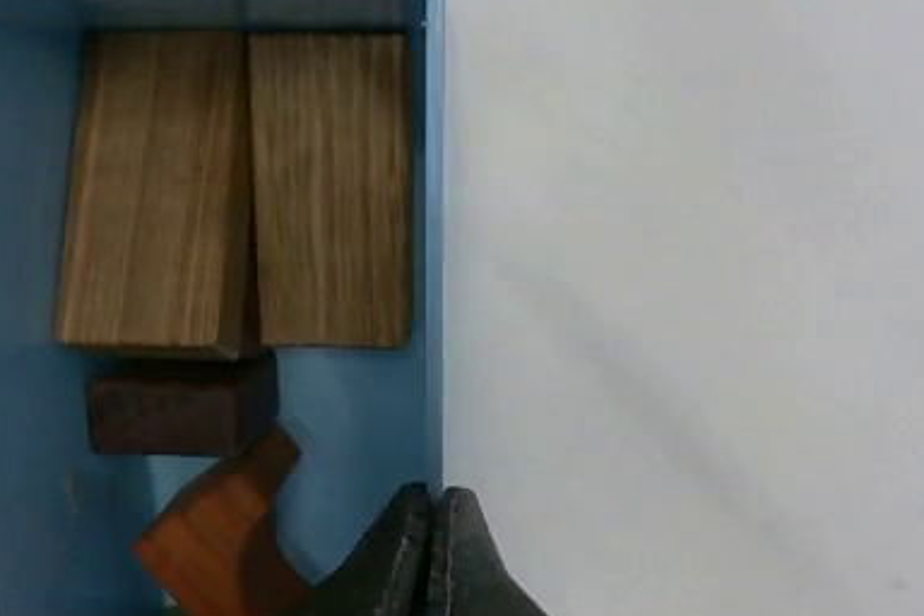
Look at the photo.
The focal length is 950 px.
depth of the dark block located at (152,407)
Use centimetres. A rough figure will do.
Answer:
17 centimetres.
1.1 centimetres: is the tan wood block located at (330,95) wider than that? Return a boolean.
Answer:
True
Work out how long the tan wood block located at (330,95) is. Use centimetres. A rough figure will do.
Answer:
5 centimetres.
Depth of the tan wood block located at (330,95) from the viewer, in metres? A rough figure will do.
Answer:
0.16 metres.
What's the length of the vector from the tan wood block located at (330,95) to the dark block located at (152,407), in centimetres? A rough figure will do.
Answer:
6 centimetres.
